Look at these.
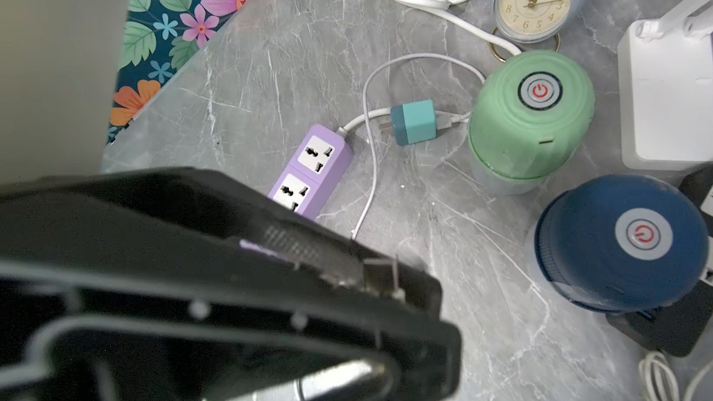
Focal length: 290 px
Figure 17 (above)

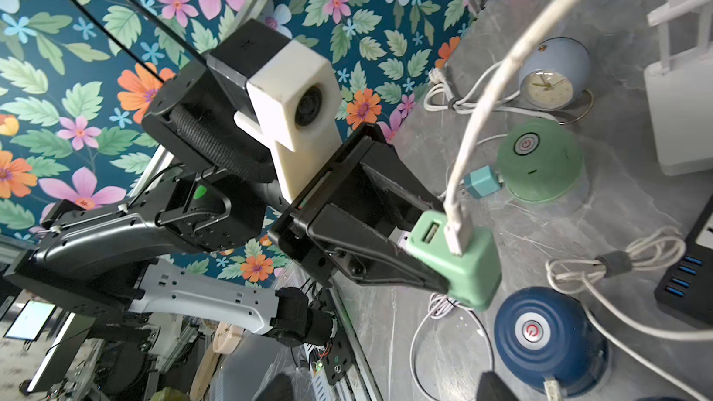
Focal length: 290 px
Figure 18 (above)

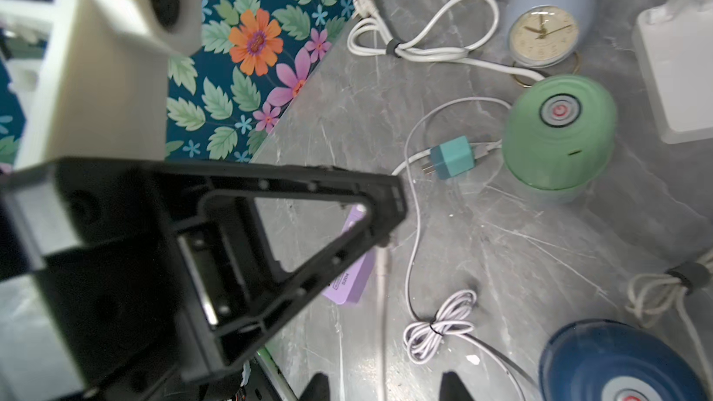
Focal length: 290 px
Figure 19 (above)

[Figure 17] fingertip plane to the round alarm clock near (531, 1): 27 centimetres
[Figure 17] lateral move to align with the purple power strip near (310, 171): 7 centimetres to the left
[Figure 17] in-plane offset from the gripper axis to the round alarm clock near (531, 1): 14 centimetres to the right; 14 centimetres up
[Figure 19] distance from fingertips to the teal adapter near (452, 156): 29 centimetres
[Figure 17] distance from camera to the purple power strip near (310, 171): 33 centimetres
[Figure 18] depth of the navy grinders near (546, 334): 25 centimetres
